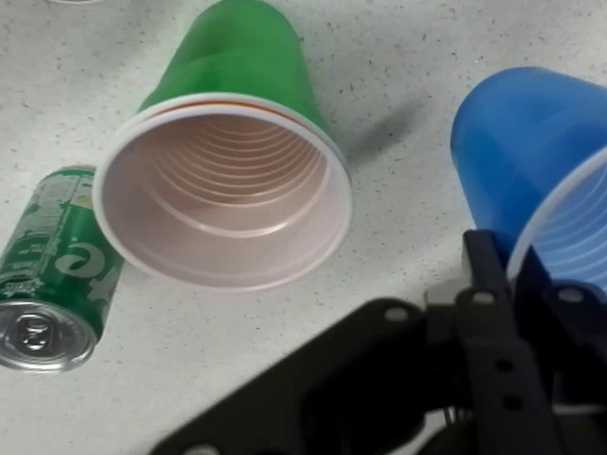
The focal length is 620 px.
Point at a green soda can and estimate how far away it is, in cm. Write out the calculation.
Position in the image: (59, 246)
Opposite edges: (7, 246), (111, 300)
Size in the image = √((111 − 7)² + (300 − 246)²) = 117 px
Real size ≈ 5.5 cm
Depth = focal length × real size / size in the image = 620 × 5.5 / 117 = 29.1 cm
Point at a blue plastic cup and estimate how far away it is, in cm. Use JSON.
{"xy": [554, 136], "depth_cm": 15.5}
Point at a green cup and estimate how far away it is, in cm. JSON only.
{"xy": [243, 52], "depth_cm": 23.2}
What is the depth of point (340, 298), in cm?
46.5
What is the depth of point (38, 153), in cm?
35.2
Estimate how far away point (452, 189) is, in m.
0.401
